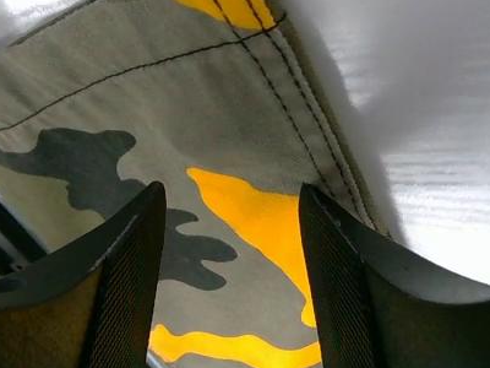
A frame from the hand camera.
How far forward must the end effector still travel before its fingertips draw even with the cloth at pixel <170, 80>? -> 0.7 in in the pointing direction.
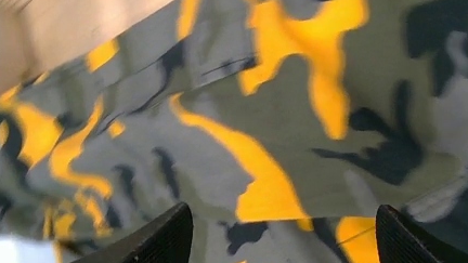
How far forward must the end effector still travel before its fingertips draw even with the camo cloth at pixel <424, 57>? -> 4.5 in in the pointing direction.
